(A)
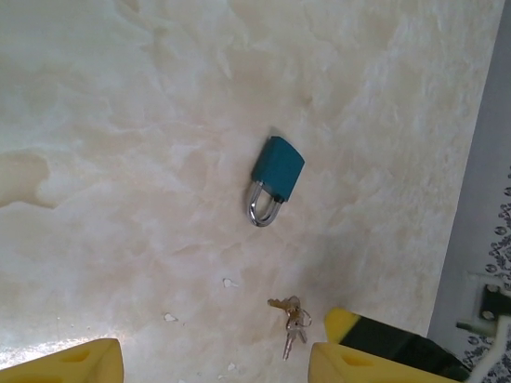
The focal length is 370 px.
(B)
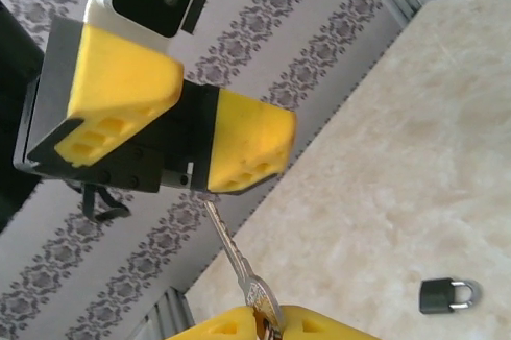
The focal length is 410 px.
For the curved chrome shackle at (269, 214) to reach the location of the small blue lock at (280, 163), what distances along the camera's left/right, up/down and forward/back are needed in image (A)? Right: 0.5 cm, up: 3.6 cm, back: 1.7 cm
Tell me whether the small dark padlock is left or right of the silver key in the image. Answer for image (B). Right
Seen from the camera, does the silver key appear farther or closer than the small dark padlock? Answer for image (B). Closer
